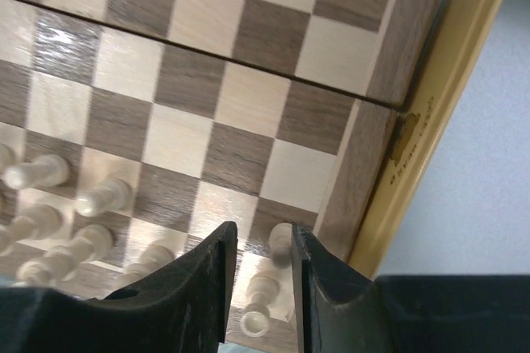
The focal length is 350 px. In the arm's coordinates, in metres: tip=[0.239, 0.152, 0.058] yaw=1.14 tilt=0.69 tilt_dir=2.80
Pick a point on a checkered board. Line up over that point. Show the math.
Checkered board: pixel (215, 133)
Where the gripper would land: (269, 217)
Gap right in the image ≈ -0.026 m
Gap up in the image ≈ 0.042 m
Image right, in the arm's axes = (cos(yaw), sin(yaw)) = (cos(1.14), sin(1.14)) = (0.418, 0.909)
Image up, in the arm's axes = (-sin(yaw), cos(yaw)) = (-0.909, 0.418)
Move = gap right * image right + gap up * image up = -0.026 * (0.418, 0.909) + 0.042 * (-0.909, 0.418) = (-0.049, -0.006) m
Target = tip + move = (0.239, 0.152) + (-0.049, -0.006) = (0.190, 0.146) m
Length of the move = sqrt((-0.049)^2 + (-0.006)^2) = 0.049 m
Lined up before moving (within 0.02 m)? 0.049 >= 0.02, so no
